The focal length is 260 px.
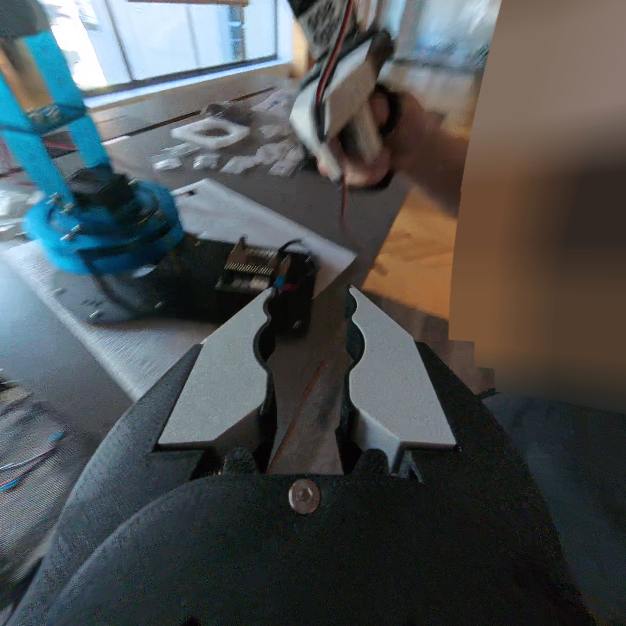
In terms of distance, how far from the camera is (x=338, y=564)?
0.04 m

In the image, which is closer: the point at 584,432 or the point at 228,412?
the point at 228,412

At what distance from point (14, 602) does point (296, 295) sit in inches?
54.30

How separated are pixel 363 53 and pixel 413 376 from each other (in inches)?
8.53

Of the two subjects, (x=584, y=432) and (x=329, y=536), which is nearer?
(x=329, y=536)

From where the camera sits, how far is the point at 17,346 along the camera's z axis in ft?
0.77

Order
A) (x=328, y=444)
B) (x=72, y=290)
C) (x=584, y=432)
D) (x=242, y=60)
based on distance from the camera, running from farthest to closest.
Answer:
(x=242, y=60) > (x=328, y=444) > (x=584, y=432) > (x=72, y=290)

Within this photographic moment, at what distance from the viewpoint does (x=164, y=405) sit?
0.237ft

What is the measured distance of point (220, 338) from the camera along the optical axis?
0.317ft

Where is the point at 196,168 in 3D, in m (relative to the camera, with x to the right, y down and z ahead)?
(-0.216, -0.267, 0.486)

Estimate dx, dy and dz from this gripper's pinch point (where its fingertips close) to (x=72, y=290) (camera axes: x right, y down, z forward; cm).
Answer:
(-24.4, -0.8, 11.4)

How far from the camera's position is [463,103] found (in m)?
4.95

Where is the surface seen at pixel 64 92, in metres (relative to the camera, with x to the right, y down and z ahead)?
(-0.191, -0.169, 0.202)

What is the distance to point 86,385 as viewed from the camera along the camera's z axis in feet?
0.72

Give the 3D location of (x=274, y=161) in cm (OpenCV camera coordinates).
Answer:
(-7.8, -30.7, 53.3)

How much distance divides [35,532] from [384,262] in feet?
7.29

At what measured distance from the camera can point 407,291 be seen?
5.986 ft

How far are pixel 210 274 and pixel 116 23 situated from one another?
457.0 cm

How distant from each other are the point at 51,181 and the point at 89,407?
0.18 meters

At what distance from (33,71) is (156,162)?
0.554 ft

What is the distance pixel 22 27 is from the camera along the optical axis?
6.40 inches

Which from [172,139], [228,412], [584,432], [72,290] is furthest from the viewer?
[172,139]

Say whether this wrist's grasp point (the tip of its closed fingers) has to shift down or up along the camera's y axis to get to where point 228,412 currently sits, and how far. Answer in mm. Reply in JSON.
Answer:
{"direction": "down", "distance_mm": 41}

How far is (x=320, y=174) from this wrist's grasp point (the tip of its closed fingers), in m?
0.45

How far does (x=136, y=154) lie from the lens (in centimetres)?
50.4

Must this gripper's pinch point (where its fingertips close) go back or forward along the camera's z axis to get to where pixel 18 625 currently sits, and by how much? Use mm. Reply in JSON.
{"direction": "back", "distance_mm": 113}

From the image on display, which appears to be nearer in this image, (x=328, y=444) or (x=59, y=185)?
(x=59, y=185)
